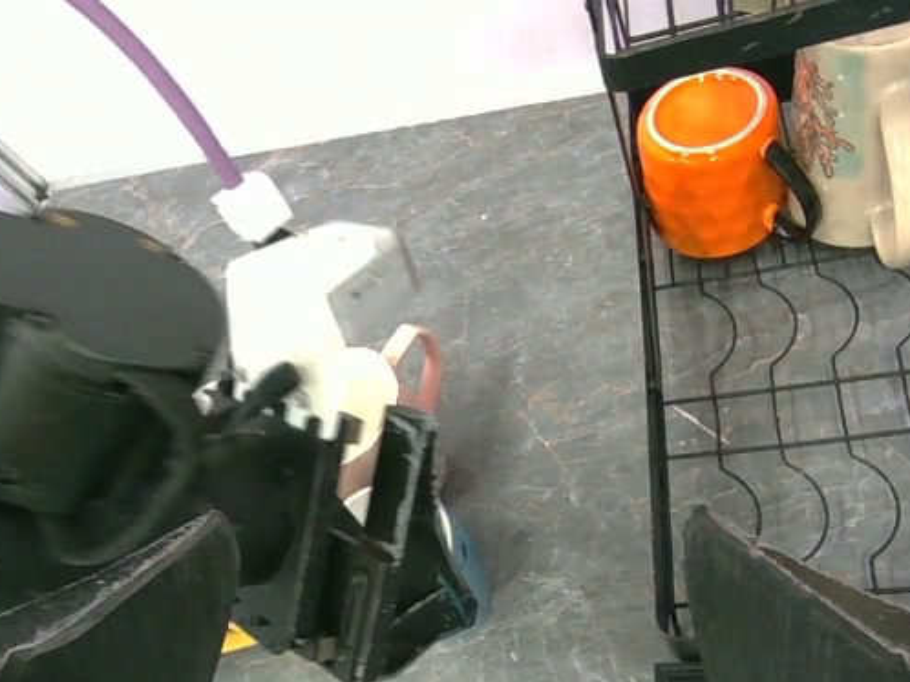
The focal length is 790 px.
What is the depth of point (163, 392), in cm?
18.1
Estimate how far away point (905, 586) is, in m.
0.401
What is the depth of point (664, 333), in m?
0.522
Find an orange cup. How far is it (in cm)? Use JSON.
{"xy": [709, 156], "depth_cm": 45.6}
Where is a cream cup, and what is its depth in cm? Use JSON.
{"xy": [872, 119], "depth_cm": 41.2}
